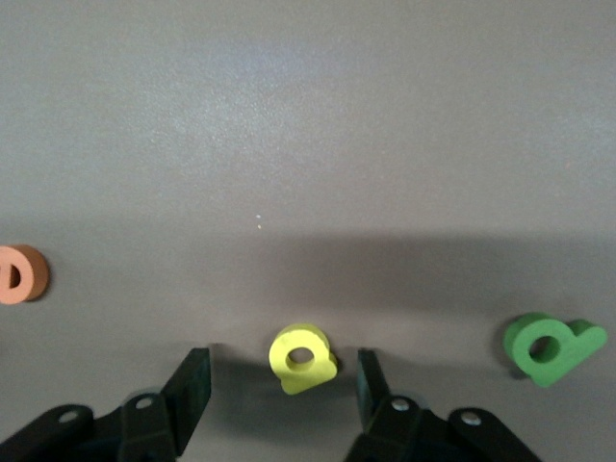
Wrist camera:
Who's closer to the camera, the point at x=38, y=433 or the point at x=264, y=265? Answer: the point at x=38, y=433
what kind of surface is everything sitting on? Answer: a plain greyish surface
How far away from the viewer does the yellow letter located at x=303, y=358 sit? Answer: approx. 15.5 cm
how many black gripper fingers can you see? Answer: there are two black gripper fingers.
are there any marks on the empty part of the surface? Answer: yeah, there are a couple of tiny white specks near the middle.
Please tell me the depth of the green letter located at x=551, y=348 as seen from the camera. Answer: approx. 14.4 cm
